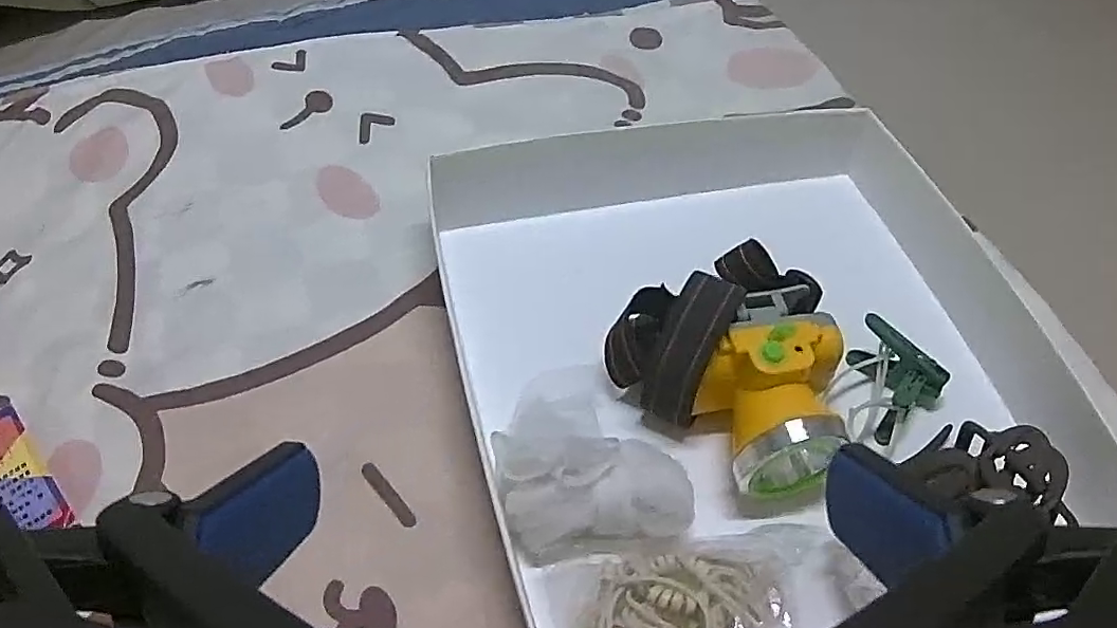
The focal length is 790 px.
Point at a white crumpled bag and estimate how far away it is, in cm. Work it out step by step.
Position in the image: (590, 475)
Endpoints: (496, 475), (657, 446)
Apparent size = √((657 - 496)² + (475 - 446)²) = 164 px
Actual size ≈ 6.5 cm
Distance from the camera = focal length · actual size / apparent size = 790 · 6.5 / 164 = 31.3 cm
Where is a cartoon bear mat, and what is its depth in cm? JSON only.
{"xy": [152, 237], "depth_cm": 40.7}
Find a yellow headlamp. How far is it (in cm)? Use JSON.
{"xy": [769, 383], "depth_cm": 31.7}
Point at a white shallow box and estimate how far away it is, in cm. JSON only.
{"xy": [459, 225], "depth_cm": 43.0}
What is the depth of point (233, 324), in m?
0.375
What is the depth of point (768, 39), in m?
0.569
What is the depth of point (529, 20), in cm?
58.7
